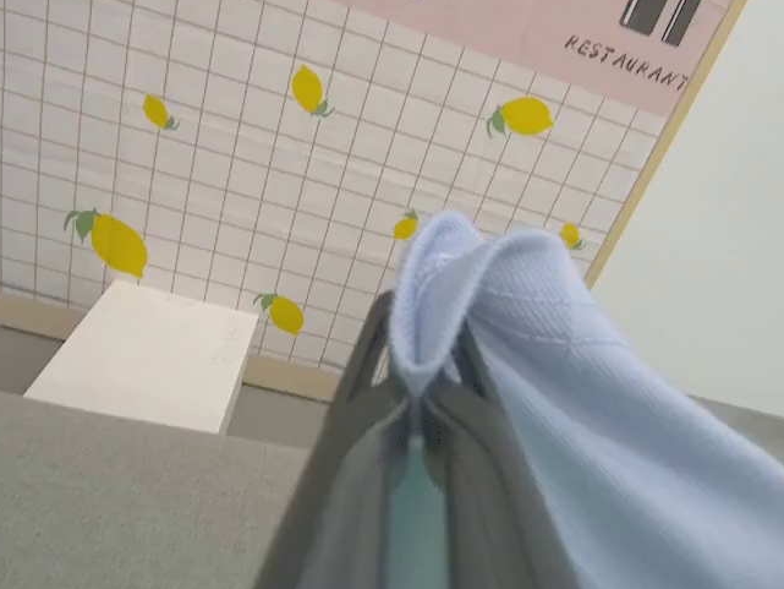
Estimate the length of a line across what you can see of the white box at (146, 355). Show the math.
True size ~ 22.7 cm
Edge pixels: (69, 336), (241, 379)
Apparent size = sqrt((241 - 69)**2 + (379 - 336)**2) = 177 px
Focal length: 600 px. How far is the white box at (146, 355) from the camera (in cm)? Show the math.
Distance from the camera = focal length * true size / apparent size = 600 * 22.7 / 177 = 76.9 cm
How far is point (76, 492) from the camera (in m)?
0.356
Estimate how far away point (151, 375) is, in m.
0.752
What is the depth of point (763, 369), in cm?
121.7
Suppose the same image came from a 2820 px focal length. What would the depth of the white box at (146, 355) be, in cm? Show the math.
Distance from the camera = focal length * true size / apparent size = 2820 * 22.7 / 177 = 361.7 cm
